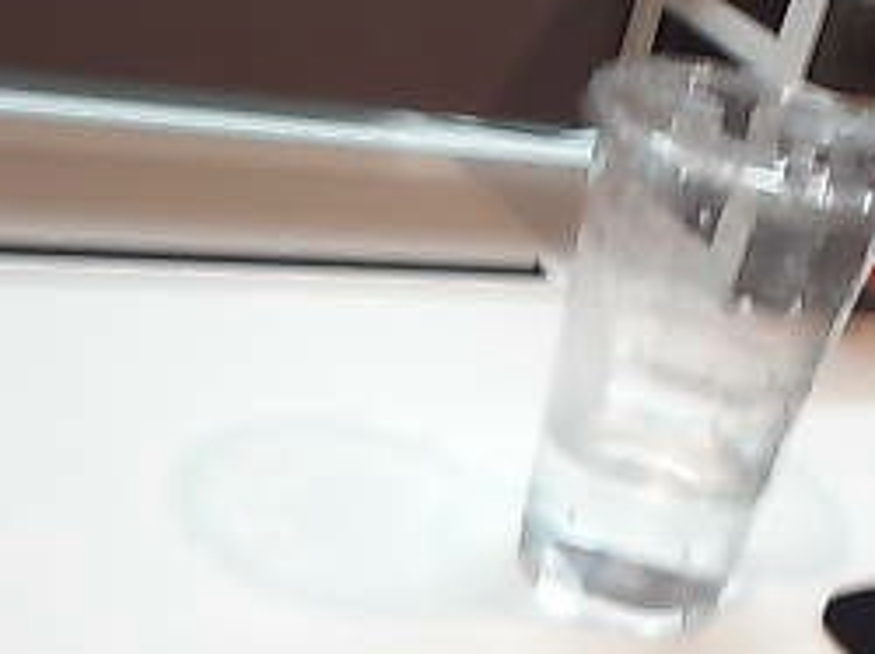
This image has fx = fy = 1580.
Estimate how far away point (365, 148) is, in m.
0.750
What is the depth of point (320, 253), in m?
0.628
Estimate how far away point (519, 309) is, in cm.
63.1
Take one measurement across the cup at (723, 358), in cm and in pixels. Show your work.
Physical size ≈ 15.8 cm
Edge pixels: (682, 629), (765, 82)
Apparent size = √((765 - 682)² + (629 - 82)²) = 553 px
